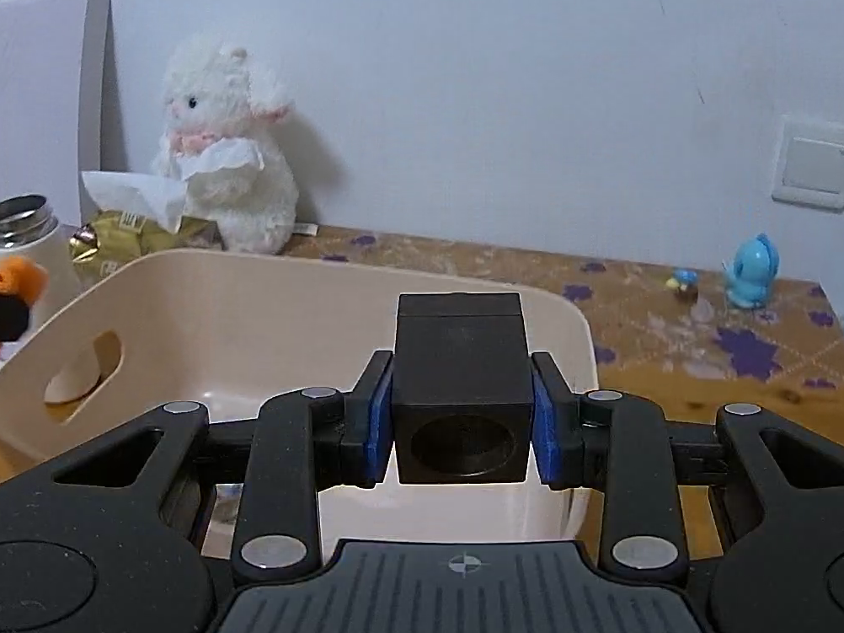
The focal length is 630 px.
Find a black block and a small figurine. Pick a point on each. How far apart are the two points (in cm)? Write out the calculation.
Black block: pixel (460, 356), depth ≈ 12.7 cm
Small figurine: pixel (755, 265), depth ≈ 54.9 cm
Offset across the image ≈ 27.7 cm
Depth offset = 54.9 − 12.7 = 42.2 cm
Distance = √(offset across the image² + depth offset²) = √(27.7² + 42.2²) = 50.5 cm
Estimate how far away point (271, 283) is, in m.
0.394
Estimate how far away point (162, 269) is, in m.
0.391
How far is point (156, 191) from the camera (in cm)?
53.5
